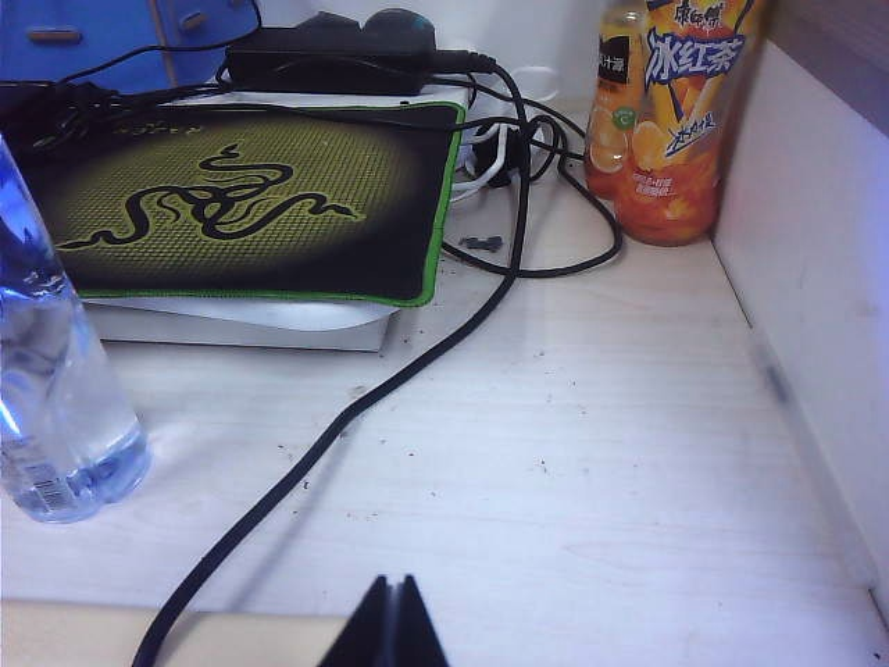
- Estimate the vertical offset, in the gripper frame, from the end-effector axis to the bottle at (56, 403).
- 6.2 centimetres down
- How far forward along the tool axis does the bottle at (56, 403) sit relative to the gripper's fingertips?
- approximately 11.9 centimetres
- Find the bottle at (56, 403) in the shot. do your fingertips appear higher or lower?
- lower
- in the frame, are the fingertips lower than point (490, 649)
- no
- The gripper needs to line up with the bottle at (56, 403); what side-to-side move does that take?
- 13.9 centimetres to the left
